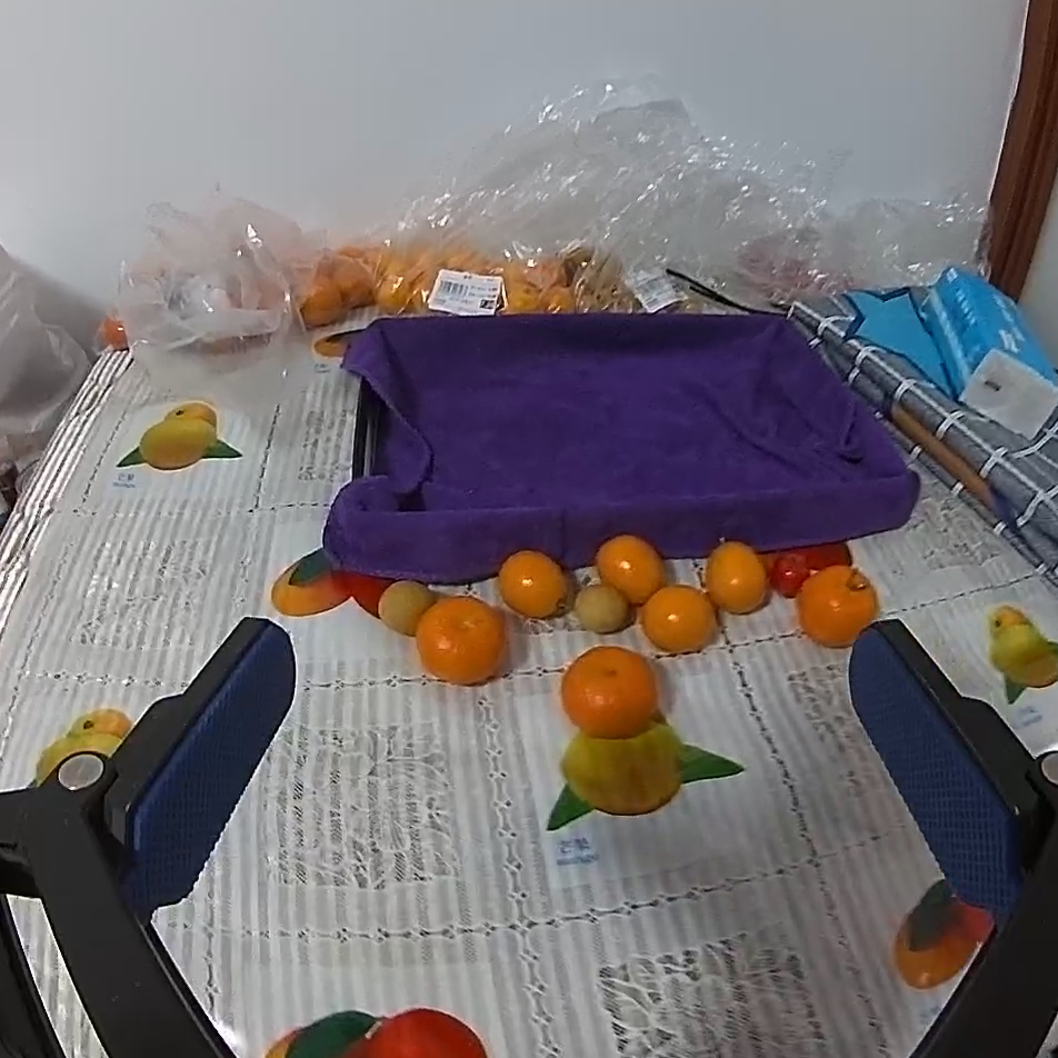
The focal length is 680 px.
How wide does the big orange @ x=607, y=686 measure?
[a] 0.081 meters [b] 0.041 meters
[b]
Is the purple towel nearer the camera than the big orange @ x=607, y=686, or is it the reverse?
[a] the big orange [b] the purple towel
[a]
